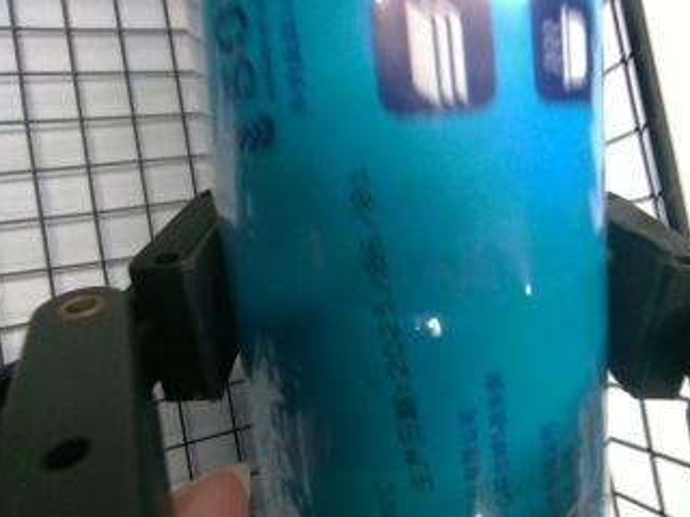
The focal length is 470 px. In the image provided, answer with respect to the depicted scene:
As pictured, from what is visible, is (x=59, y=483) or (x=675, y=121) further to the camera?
(x=675, y=121)

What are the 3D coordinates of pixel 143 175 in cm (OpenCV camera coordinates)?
(-6.2, -2.6, 14.9)

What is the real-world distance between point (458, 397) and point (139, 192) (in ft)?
0.400

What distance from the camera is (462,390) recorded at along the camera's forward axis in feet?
0.208

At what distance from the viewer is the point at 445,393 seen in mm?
64

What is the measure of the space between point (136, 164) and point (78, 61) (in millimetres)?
34

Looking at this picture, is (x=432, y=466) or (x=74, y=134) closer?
(x=432, y=466)

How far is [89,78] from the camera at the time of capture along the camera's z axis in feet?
0.479

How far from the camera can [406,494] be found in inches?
2.60

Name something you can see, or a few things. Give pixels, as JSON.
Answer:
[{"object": "glossy blue cylindrical can", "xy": [412, 268]}]

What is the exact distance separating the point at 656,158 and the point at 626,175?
0.053ft

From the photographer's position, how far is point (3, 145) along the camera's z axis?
0.456ft

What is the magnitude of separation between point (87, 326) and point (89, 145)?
0.093m

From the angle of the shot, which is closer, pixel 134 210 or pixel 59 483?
pixel 59 483

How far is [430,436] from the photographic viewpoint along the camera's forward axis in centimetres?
6.6

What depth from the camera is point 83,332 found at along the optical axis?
71mm

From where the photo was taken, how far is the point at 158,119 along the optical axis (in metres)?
0.150

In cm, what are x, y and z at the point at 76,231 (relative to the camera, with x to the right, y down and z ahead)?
(-7.9, -0.8, 14.4)
